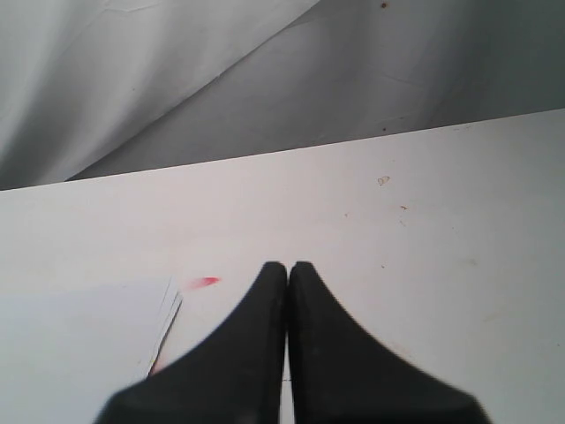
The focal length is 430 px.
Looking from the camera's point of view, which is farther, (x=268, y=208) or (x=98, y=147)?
(x=98, y=147)

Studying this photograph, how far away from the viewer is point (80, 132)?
974 mm

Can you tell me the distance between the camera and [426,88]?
2.868 ft

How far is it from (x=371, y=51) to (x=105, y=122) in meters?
0.579

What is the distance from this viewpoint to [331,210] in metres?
0.506

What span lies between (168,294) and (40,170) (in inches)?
30.12

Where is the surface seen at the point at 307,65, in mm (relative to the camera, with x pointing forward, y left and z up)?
(865, -51, 257)

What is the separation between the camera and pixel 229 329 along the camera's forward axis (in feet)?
0.264

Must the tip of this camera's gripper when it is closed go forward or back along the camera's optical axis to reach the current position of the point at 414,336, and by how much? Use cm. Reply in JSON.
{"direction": "forward", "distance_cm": 21.8}

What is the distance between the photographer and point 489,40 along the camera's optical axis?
0.813m

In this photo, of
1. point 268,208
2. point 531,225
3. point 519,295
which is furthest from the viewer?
point 268,208

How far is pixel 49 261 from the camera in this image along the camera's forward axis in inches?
20.99

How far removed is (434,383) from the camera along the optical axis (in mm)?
61

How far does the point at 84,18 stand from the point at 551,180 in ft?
2.689

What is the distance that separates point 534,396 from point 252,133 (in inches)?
30.02

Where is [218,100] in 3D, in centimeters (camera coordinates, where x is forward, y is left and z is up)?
(91.9, 13.3, 20.1)

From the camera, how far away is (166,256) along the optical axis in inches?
19.48

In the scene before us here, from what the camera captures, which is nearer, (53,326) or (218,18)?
(53,326)

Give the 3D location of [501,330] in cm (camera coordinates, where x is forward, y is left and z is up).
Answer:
(32.8, -16.4, -10.1)

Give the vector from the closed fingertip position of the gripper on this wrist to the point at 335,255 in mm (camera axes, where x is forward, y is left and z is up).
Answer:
(317, -52, -27)

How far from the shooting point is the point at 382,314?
36.3cm

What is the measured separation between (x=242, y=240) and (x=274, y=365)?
426 mm

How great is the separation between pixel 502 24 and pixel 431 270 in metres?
0.611

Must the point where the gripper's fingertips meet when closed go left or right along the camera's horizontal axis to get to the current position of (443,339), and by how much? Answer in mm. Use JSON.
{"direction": "right", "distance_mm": 121}

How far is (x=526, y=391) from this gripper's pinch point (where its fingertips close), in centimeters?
24.7

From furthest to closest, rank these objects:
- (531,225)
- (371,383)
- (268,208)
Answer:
(268,208) → (531,225) → (371,383)

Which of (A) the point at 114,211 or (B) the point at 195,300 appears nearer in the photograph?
(B) the point at 195,300
